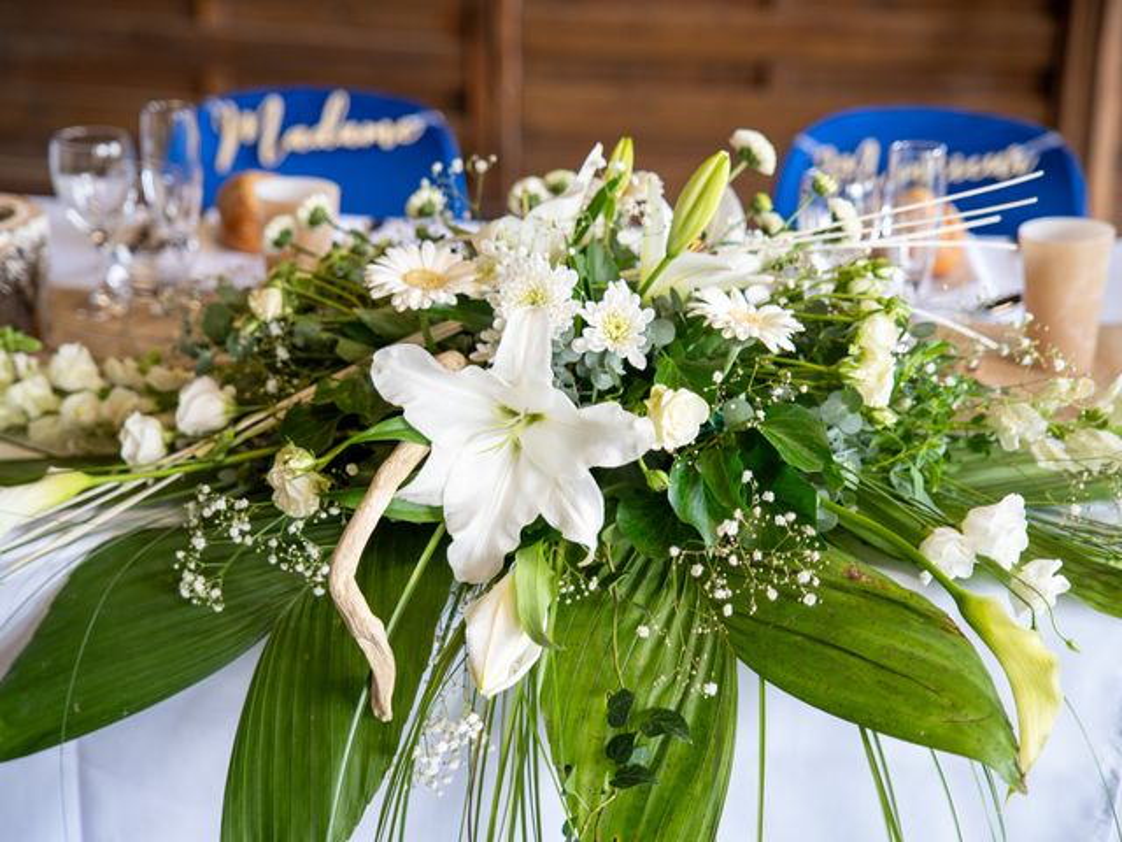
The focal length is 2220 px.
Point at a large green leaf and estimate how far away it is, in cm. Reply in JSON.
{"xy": [877, 662], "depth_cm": 137.0}
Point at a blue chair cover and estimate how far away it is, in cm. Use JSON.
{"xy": [966, 158], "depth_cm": 274.7}
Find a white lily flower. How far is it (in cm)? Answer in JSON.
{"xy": [507, 446], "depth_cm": 140.4}
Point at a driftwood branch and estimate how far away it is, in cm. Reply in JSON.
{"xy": [353, 555], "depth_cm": 136.3}
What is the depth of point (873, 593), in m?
1.41
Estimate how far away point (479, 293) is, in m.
1.48
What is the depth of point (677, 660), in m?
1.40
